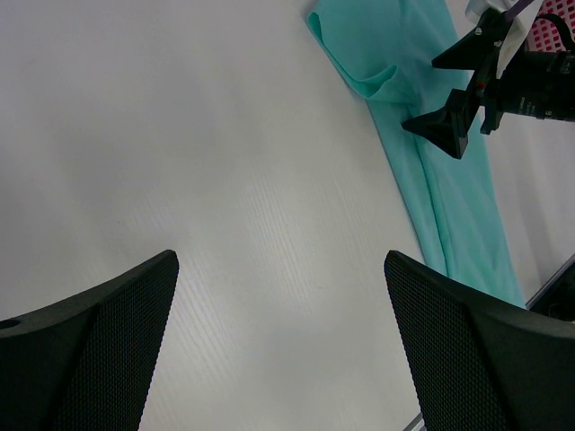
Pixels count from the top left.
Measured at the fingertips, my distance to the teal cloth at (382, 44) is 359mm.
